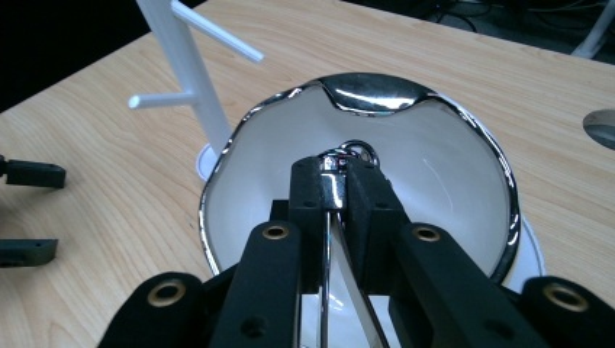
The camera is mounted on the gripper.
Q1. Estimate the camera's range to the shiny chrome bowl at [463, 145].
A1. 0.133 meters.

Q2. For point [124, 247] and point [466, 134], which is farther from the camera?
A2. Point [124, 247].

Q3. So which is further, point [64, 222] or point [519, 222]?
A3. Point [64, 222].

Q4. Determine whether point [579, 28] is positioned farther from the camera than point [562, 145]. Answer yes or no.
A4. Yes.

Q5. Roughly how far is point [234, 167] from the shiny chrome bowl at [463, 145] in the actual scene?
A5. 0.108 meters.

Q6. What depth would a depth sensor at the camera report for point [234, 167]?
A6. 0.163 meters.

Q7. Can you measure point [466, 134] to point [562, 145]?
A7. 0.172 meters.

